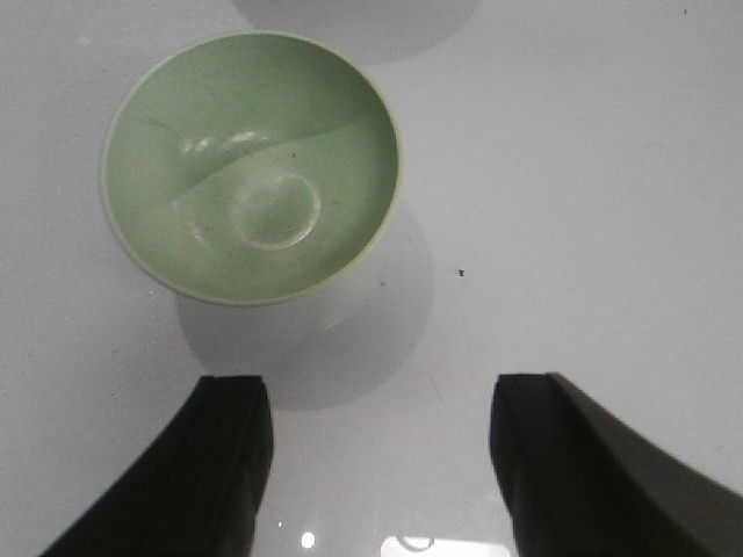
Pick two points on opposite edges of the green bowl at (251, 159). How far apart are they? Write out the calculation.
Actual span ≈ 13.7 cm
Opposite edges: (109, 216), (392, 121)
Span in the image = √((392 − 109)² + (216 − 121)²) = 299 px
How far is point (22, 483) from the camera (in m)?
0.27
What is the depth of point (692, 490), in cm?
7.5
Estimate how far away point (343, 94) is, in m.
0.29
